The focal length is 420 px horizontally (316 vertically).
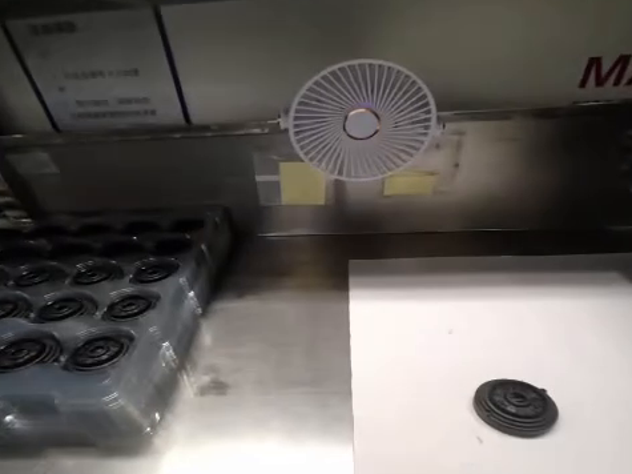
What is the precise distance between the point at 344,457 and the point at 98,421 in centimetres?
19.8

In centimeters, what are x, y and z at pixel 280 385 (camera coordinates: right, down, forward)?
(-3.5, 18.9, 38.2)

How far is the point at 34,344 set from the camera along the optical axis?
14.62 inches

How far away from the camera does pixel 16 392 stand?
297mm

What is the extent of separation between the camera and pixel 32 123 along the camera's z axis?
65.1 cm

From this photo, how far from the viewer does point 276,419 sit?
34.3 cm

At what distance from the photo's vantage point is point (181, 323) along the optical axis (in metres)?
0.427

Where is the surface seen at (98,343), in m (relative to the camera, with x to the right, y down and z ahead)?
(-0.203, 0.131, 0.370)

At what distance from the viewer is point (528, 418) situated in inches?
12.53

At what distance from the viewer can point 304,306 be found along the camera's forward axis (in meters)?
0.505

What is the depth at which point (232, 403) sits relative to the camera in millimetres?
363

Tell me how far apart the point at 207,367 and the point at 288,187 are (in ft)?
1.193

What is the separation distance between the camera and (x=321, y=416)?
13.51 inches

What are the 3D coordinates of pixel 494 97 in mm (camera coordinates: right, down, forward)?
(242, -248, 612)
